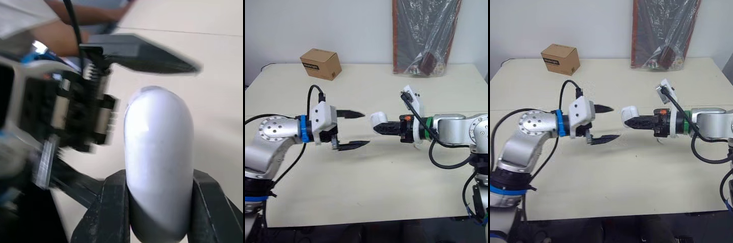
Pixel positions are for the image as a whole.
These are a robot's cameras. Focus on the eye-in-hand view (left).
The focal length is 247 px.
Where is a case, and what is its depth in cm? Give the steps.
Position in the image: (158, 157)
Edges: (125, 167), (193, 167)
Span in the image = 193 - 125 = 68 px
Actual span ~ 2.1 cm
Depth = focal length * actual span / span in the image = 247 * 2.1 / 68 = 7.6 cm
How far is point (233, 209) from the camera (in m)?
0.07
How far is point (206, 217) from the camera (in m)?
0.07
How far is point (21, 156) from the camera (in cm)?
28.0
